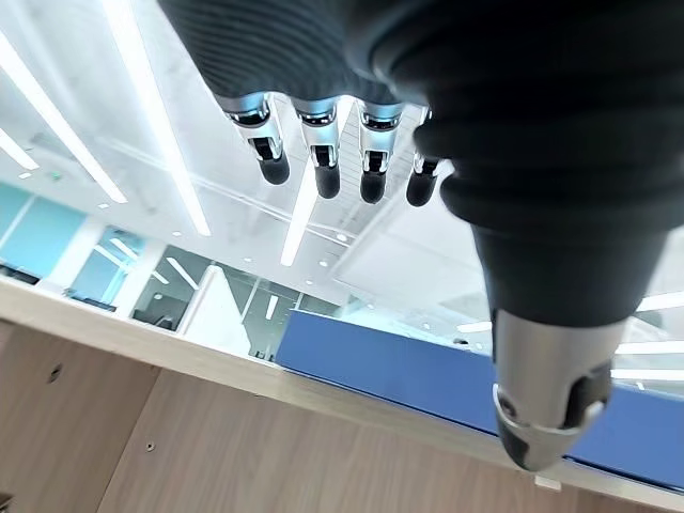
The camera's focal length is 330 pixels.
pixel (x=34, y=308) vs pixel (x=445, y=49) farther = pixel (x=34, y=308)
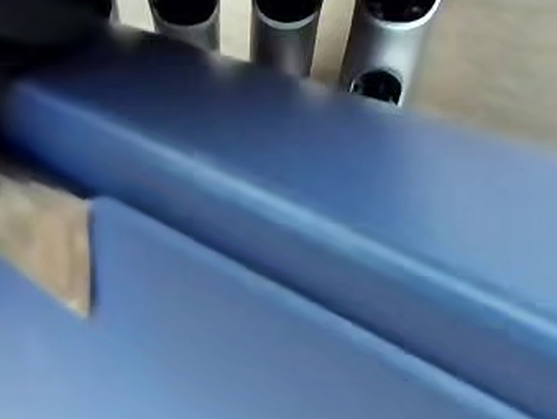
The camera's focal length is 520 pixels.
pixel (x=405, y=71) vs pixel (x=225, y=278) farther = pixel (x=405, y=71)
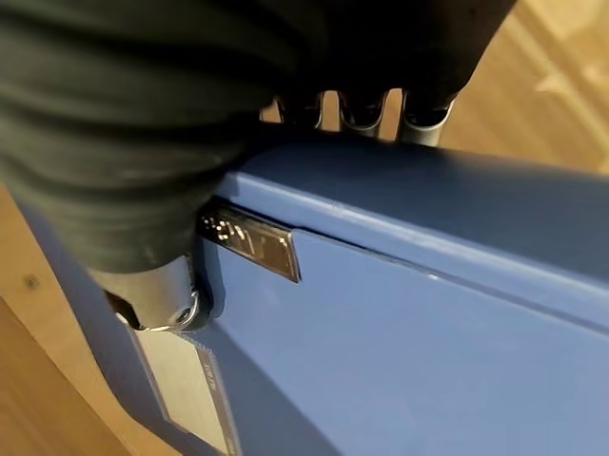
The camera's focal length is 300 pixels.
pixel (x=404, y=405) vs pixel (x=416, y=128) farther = pixel (x=416, y=128)
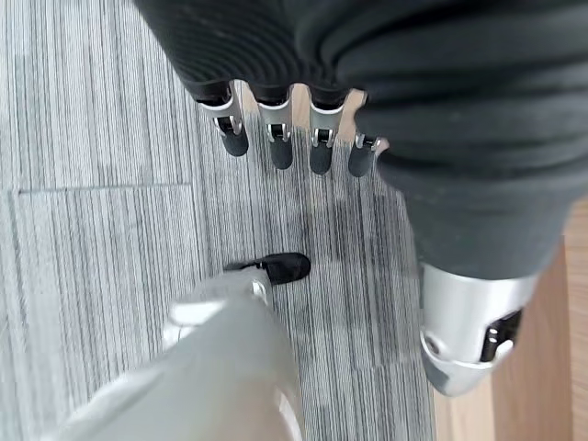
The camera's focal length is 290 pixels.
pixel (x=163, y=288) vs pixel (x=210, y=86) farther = pixel (x=163, y=288)
